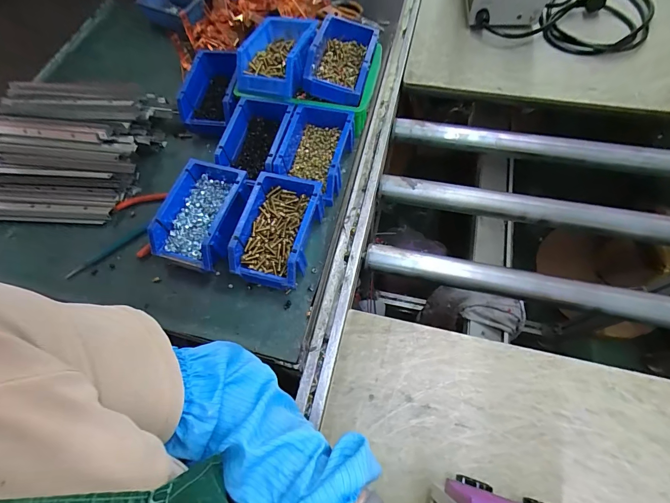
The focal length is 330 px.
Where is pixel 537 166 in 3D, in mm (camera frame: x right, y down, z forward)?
(677, -286, 1119)

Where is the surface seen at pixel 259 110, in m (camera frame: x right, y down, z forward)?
(-0.138, -0.256, 0.609)

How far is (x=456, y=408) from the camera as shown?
0.442 metres

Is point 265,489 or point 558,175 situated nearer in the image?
point 265,489

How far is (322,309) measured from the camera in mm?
509

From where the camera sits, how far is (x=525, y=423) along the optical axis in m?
0.430

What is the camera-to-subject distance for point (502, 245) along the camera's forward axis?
822mm

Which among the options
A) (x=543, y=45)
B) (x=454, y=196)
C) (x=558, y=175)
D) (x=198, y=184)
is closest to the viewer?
(x=198, y=184)

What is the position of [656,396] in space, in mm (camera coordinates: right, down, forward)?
(415, 187, 432)

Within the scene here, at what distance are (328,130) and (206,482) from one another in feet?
1.744

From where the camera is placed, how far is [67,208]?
57.4cm

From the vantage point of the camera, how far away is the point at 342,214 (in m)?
0.569

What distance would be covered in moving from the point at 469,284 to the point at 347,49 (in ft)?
1.558

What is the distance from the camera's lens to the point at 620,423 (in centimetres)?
42.2

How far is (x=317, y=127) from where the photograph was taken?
59.8 centimetres

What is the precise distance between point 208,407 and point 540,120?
1.067m

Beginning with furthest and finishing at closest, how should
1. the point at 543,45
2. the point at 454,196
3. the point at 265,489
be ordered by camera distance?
the point at 543,45 > the point at 454,196 > the point at 265,489

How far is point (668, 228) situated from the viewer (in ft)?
1.793

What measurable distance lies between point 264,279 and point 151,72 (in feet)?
2.517

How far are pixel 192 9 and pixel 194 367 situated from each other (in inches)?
34.75

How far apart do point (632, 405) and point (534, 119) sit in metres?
0.770

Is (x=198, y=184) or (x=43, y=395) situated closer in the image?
(x=43, y=395)

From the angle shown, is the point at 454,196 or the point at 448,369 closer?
the point at 448,369
